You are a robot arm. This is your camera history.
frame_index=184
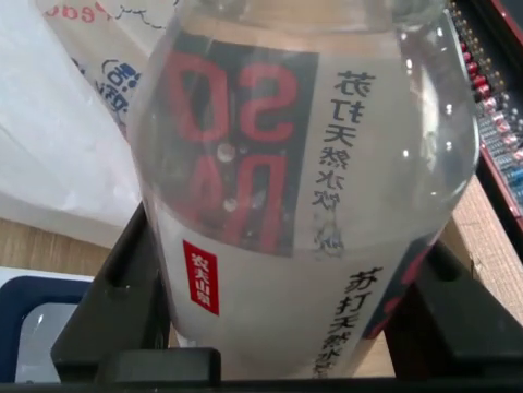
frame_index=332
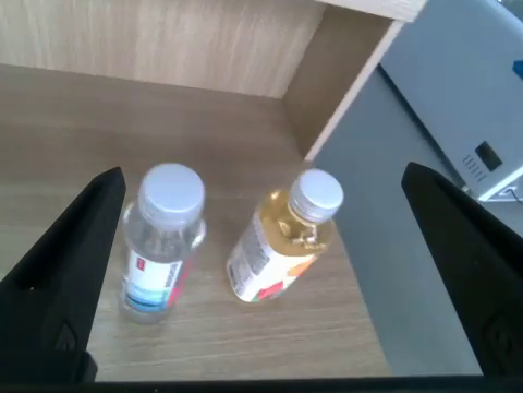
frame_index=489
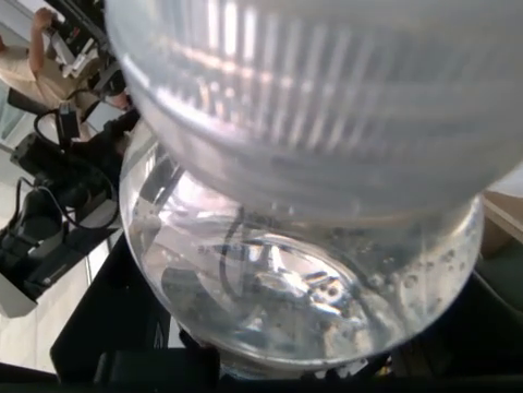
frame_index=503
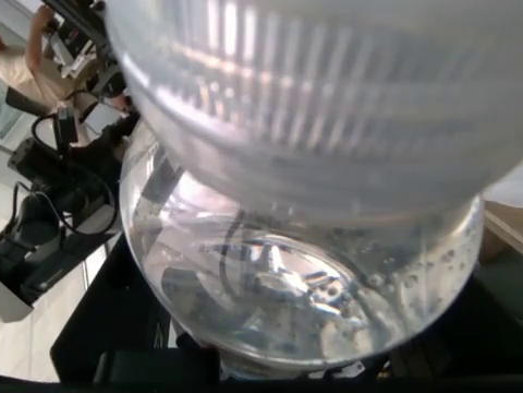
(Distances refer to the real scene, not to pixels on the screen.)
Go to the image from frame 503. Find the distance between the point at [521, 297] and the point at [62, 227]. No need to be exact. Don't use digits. one hundred seventeen centimetres
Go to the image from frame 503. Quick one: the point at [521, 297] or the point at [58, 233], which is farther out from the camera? the point at [521, 297]
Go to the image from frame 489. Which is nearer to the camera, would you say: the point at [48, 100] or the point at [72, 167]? the point at [72, 167]
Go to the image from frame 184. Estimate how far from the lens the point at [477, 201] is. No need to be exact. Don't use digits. twenty-seven centimetres
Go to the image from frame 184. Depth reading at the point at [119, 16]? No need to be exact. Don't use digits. twenty-six centimetres
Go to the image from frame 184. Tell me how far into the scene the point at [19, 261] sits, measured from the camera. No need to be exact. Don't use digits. twenty centimetres
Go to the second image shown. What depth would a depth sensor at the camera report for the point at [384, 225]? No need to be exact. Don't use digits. one hundred sixty-nine centimetres
